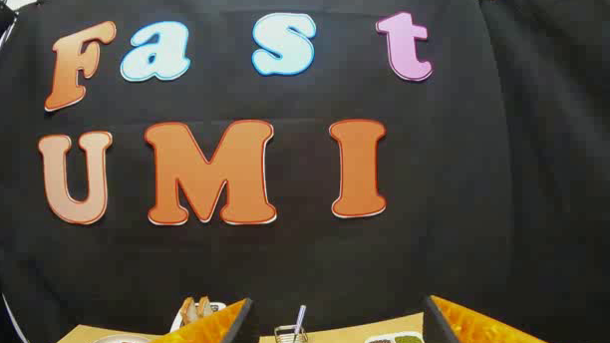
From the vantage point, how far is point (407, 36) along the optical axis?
3.129ft

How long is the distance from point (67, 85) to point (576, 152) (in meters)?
1.618

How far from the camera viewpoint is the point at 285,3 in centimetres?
92.4

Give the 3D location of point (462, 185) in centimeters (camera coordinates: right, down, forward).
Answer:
(48.0, 5.2, 91.5)

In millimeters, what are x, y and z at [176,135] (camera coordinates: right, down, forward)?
(-352, -112, 842)

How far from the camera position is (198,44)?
884 mm

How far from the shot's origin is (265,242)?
842 mm

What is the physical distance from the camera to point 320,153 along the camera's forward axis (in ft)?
2.874

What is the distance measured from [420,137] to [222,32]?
27.60 inches

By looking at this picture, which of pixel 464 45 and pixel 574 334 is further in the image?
pixel 464 45

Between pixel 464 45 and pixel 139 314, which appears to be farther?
pixel 464 45

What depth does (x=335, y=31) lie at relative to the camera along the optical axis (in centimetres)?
92.6

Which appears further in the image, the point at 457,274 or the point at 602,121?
the point at 457,274

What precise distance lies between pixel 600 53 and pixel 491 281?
91.8 centimetres

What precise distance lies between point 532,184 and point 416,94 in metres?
0.511

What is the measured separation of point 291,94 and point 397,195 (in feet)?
1.450

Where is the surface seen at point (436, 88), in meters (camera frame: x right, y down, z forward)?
(0.409, -0.304, 0.943)

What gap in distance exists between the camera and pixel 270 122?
87.5cm

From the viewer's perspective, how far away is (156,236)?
0.821 metres

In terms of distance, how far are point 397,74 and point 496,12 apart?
1.927ft

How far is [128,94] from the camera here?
0.850 m
